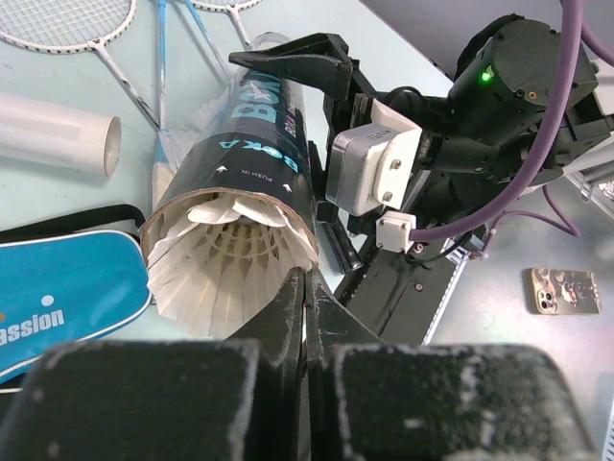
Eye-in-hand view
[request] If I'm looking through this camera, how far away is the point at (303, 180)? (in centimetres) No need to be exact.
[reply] roughly 18 centimetres
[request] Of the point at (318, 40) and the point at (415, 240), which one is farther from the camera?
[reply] the point at (318, 40)
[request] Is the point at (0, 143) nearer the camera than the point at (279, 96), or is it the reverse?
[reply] the point at (279, 96)
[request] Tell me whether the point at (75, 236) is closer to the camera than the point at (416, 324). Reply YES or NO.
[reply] YES
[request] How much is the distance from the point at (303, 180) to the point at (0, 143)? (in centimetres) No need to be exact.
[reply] roughly 36 centimetres
